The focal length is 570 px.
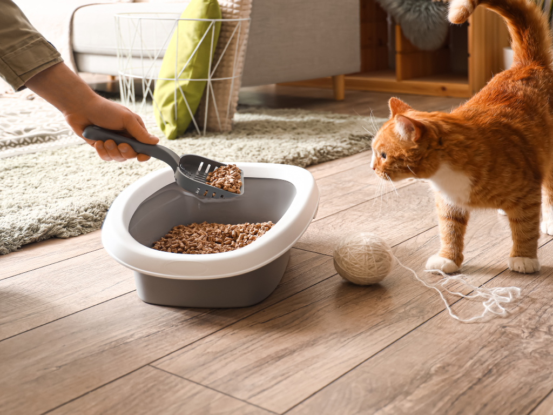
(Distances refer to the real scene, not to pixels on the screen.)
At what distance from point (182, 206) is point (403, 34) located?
8.10ft

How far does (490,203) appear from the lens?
1.04m

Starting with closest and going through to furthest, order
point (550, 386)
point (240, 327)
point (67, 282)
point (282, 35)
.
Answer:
point (550, 386) < point (240, 327) < point (67, 282) < point (282, 35)

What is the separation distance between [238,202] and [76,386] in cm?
56

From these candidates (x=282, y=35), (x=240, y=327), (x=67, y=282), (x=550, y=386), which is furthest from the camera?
(x=282, y=35)

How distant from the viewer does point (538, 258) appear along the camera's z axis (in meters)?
1.16

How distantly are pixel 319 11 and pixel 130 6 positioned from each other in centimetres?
92

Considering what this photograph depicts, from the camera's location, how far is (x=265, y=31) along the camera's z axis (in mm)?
2656

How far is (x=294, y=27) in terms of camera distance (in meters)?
2.77

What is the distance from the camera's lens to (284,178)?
3.88 ft

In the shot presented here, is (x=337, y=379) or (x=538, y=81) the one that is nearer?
(x=337, y=379)

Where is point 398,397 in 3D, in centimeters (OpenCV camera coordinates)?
(15, 24, 72)

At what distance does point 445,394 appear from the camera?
0.72 m

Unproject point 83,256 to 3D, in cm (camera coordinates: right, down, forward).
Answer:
(-42, 11, 123)

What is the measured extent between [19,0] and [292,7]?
1.82 meters

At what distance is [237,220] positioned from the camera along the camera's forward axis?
1239mm

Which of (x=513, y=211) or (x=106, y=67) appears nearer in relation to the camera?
(x=513, y=211)

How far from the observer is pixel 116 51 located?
2.61 m

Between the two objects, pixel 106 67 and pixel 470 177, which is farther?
pixel 106 67

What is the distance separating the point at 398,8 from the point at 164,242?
2.50 metres

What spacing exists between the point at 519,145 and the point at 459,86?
2.23m

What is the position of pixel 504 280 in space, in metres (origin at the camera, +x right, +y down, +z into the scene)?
(0.42, 0.13, 1.06)

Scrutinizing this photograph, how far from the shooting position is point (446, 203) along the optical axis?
1093 mm
